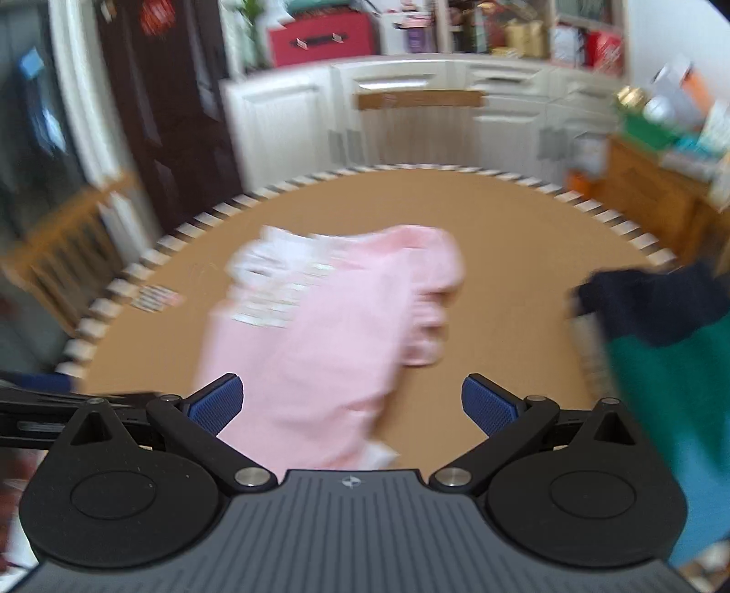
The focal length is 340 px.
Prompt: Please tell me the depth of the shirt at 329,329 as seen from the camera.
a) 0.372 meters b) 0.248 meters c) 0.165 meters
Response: a)

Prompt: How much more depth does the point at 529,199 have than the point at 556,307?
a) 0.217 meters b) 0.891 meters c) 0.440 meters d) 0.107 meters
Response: a)

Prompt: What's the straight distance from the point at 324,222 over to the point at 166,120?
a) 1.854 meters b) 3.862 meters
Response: a)

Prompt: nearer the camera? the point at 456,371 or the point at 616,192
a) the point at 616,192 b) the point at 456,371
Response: b)

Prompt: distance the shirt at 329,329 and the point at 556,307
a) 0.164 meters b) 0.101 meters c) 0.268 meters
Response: c)

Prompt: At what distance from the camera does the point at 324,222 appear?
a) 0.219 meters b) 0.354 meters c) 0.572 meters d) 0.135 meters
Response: c)

